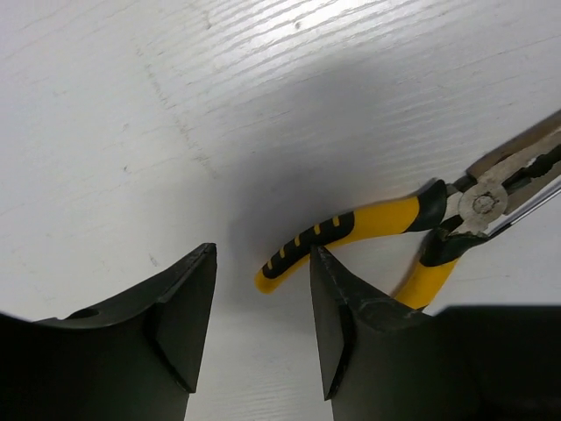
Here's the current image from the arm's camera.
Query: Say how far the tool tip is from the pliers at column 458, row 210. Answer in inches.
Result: 3.4
